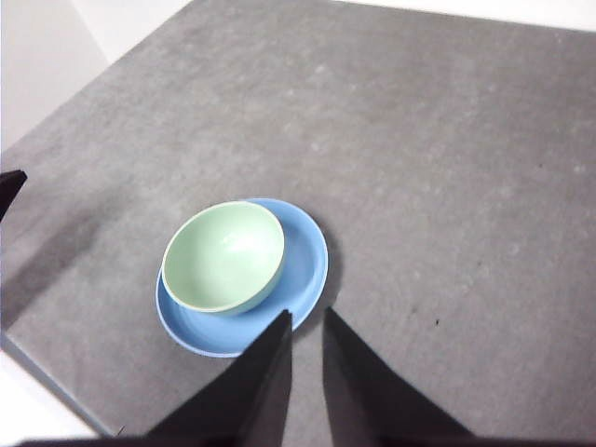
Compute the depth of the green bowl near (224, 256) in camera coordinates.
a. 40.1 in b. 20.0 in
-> b. 20.0 in
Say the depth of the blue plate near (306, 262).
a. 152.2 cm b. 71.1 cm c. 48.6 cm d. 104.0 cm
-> c. 48.6 cm
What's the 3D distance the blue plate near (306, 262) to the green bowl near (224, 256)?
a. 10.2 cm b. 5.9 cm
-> a. 10.2 cm
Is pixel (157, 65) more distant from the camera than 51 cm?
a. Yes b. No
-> a. Yes
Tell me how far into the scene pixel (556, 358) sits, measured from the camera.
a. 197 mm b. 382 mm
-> b. 382 mm
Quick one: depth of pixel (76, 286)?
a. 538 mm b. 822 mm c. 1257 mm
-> a. 538 mm
